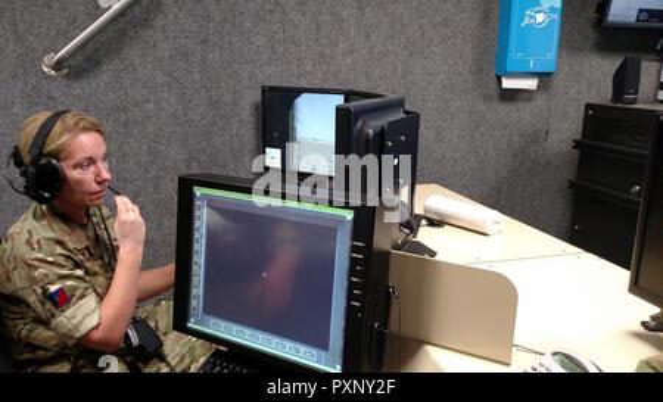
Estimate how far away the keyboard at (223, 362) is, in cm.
73.6
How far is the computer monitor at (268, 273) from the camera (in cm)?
65.8
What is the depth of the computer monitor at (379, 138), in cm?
88.4
